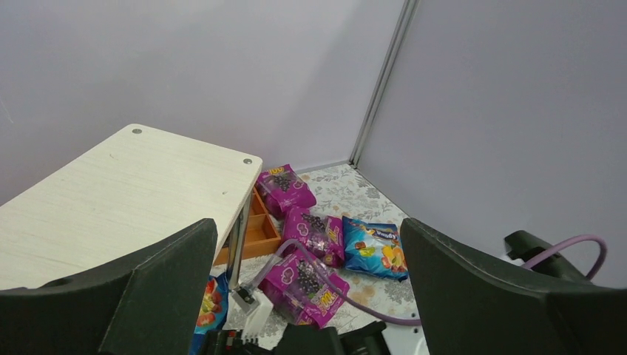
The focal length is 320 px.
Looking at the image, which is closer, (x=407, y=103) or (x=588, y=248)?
(x=588, y=248)

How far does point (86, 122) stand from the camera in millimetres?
644

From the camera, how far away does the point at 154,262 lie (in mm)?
90

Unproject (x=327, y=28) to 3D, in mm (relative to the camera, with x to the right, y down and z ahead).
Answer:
(35, -412, 855)

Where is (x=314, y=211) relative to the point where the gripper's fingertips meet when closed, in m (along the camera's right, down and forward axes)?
(0.001, 0.063, 0.695)

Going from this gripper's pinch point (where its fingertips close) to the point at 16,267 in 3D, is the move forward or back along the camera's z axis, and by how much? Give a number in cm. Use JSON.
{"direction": "forward", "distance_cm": 9.8}

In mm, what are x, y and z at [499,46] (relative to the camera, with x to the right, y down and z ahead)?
(461, -335, 787)

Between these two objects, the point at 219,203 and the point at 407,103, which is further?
the point at 407,103

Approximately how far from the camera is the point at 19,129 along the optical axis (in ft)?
1.93

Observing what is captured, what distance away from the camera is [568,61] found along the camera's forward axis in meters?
0.69

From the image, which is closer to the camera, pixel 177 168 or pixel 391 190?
pixel 177 168

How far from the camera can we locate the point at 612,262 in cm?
69.6

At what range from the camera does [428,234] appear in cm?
11.7

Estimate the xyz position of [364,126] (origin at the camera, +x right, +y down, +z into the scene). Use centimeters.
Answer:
(18.2, -20.4, 118.2)

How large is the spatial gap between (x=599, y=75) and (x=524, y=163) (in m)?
0.23

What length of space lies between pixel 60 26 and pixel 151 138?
12.39 inches

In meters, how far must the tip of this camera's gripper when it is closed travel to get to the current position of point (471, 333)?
0.08

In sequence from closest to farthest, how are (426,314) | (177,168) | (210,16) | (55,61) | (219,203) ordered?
(426,314), (219,203), (177,168), (55,61), (210,16)

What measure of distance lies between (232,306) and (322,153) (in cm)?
67.1

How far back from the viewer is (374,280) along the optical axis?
2.546 feet

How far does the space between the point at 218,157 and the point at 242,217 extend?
10.7 centimetres

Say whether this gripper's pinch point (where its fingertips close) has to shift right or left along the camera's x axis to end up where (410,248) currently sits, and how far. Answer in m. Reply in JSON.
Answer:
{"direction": "right", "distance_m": 0.043}

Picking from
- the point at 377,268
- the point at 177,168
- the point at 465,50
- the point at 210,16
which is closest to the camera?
the point at 177,168

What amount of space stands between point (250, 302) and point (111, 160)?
9.51 inches

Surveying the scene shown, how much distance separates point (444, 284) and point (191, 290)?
89mm

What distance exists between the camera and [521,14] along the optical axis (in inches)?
29.02

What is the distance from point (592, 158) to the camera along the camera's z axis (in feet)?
2.25
